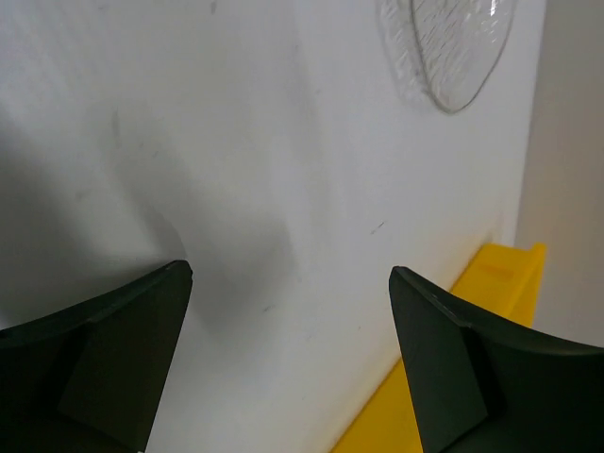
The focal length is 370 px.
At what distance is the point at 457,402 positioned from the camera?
8.4 cm

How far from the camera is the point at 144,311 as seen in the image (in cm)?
11.1

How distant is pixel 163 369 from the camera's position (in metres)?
0.126

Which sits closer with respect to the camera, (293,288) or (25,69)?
(25,69)

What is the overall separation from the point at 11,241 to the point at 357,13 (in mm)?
178

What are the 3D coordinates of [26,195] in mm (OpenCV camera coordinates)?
(-80, -10, 107)

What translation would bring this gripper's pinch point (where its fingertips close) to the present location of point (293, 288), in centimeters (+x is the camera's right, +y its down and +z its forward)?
(0.2, 1.6, 5.8)

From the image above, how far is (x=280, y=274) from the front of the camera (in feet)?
0.643

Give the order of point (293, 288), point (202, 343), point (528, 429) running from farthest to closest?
point (293, 288)
point (202, 343)
point (528, 429)

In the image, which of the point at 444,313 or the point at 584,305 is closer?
the point at 444,313

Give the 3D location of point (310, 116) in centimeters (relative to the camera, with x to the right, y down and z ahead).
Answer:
(0.4, -5.5, 18.1)

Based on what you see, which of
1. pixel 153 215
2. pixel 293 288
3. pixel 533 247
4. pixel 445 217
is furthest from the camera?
pixel 533 247

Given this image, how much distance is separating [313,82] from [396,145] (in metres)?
0.090

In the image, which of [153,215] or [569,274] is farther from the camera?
[569,274]

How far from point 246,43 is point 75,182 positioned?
0.083 meters

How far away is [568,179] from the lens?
46.0 centimetres

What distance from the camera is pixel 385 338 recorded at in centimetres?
31.2

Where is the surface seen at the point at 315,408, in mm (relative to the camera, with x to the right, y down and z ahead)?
(10, 126, 260)

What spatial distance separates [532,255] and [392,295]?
0.331 m

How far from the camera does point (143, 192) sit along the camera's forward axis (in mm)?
132

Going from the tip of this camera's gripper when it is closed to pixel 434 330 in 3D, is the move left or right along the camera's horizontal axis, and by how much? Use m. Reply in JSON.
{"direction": "right", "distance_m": 0.041}

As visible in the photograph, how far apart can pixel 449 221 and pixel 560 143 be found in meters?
0.223

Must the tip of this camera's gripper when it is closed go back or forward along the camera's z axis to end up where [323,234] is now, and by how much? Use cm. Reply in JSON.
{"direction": "forward", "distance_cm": 6.4}

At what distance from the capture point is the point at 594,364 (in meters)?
0.045

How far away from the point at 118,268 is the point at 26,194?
1.49 inches

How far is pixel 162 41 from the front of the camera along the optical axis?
12.3 centimetres

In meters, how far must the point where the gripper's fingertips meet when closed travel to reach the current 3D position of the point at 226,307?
0.043
